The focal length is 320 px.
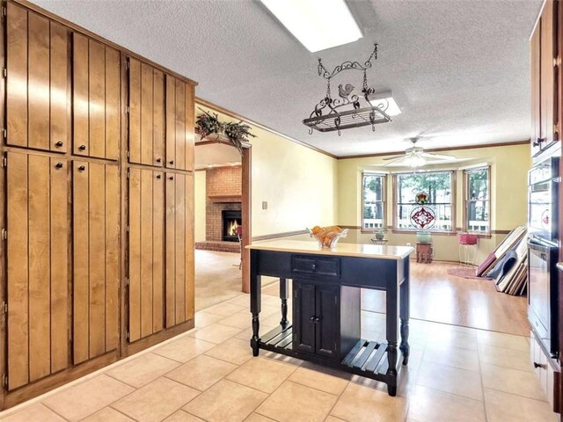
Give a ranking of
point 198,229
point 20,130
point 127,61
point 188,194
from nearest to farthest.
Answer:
1. point 20,130
2. point 127,61
3. point 188,194
4. point 198,229

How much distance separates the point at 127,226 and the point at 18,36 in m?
1.41

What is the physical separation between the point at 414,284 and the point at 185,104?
14.0 feet

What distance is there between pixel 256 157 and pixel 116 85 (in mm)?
2466

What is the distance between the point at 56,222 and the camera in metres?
2.16

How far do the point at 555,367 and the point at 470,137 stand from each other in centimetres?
486

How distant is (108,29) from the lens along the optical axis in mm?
2307

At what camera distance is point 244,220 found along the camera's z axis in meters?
4.64

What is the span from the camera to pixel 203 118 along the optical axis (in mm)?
3709

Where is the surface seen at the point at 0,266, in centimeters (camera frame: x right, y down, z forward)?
(-167, 33, 189)

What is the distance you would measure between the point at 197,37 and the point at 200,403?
8.39 ft

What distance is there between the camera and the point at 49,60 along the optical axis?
2.10m

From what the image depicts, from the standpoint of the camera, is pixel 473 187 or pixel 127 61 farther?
pixel 473 187

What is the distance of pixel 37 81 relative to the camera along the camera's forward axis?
2.04 meters

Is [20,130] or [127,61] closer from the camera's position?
[20,130]

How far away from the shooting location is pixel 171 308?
2.98 metres

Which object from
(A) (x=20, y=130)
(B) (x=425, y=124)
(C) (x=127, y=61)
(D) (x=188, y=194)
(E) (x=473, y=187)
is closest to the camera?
(A) (x=20, y=130)

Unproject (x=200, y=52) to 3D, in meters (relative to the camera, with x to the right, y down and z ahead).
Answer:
(-0.68, -1.32, 2.65)

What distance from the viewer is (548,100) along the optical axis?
187 cm

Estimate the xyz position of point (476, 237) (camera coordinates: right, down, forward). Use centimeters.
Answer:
(396, 55, 648)

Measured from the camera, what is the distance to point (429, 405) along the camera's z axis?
1.96 meters

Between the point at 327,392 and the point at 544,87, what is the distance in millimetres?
2363
